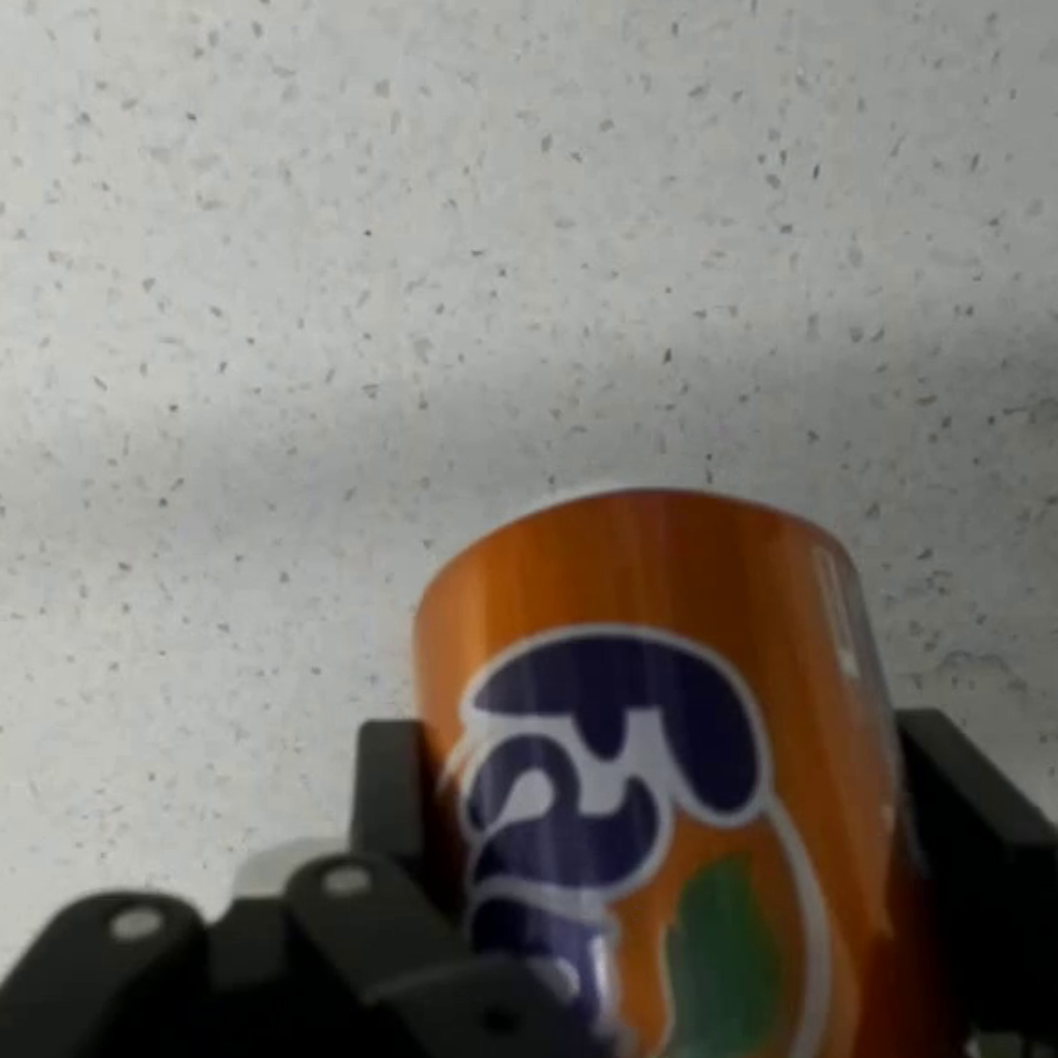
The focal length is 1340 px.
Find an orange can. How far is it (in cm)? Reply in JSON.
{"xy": [642, 644], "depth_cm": 14.3}
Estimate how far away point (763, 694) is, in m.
0.141
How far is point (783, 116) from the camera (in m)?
0.265
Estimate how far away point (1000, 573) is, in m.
0.300
